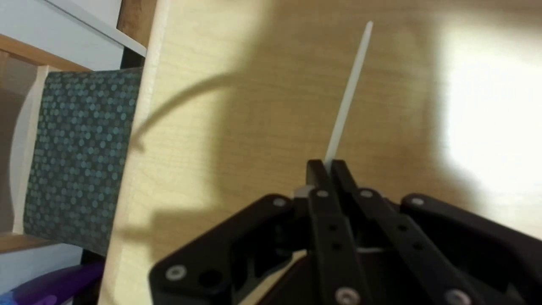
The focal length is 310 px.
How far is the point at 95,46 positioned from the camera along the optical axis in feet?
3.293

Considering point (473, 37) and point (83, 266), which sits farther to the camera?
point (83, 266)

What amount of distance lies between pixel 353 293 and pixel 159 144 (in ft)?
0.789

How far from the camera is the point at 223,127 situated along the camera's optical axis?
0.262 metres

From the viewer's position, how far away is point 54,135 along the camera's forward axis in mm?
674

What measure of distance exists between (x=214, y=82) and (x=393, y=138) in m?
0.153

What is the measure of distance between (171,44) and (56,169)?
1.804ft

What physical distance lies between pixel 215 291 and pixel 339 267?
0.035 metres

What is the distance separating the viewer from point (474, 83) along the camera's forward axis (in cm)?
21.8

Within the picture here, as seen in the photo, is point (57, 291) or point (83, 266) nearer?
point (57, 291)

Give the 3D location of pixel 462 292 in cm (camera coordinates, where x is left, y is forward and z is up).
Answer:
(-4.3, 7.1, -3.2)

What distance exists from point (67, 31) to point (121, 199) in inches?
34.28

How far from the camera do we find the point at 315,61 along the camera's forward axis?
246mm

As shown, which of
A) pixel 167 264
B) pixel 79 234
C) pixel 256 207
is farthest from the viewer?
pixel 79 234

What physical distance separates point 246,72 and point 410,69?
127mm

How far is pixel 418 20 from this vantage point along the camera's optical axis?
0.755 ft

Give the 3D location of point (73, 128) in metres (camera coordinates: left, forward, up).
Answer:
(0.422, 0.659, 0.052)

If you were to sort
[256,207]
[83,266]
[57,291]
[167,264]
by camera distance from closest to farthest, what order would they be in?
1. [167,264]
2. [256,207]
3. [57,291]
4. [83,266]

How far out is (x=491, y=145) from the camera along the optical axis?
21.2 cm

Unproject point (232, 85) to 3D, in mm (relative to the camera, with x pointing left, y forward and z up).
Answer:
(34, 262, 57)

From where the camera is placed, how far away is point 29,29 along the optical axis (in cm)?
81.1

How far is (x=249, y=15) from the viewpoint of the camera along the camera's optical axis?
0.263 m

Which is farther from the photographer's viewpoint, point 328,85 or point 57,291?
point 57,291
